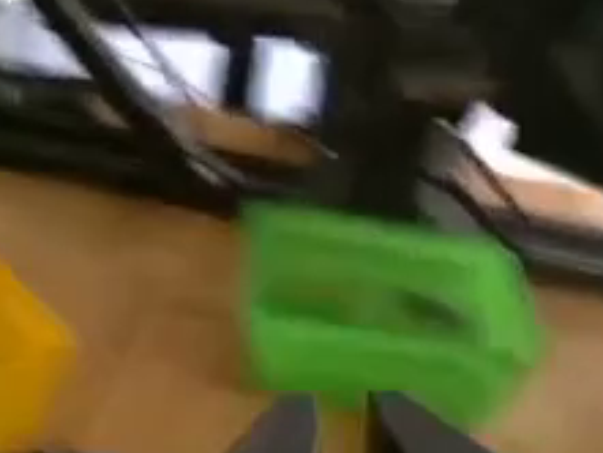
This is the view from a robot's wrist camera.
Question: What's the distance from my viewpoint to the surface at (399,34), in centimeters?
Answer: 39.8 cm

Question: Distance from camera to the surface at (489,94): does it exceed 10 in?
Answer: yes

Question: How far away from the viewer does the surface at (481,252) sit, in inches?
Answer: 20.2 in

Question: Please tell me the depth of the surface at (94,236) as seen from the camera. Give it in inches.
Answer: 22.0 in

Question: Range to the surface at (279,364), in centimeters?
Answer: 44.0 cm

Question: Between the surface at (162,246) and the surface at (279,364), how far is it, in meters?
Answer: 0.155 m

